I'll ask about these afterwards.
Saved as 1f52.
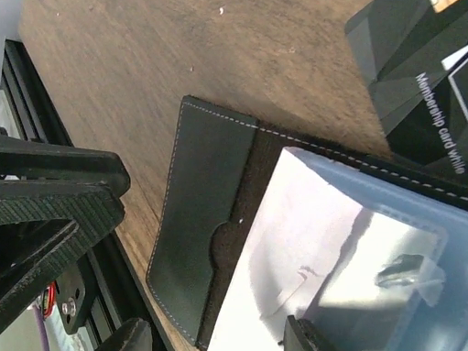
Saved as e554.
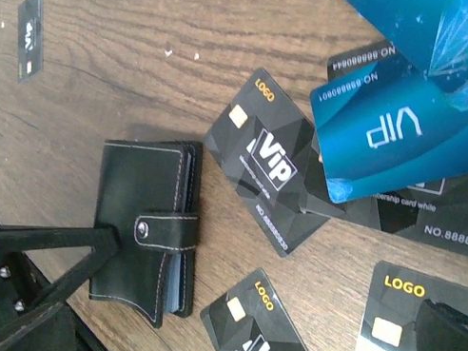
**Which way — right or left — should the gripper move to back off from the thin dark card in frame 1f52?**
left

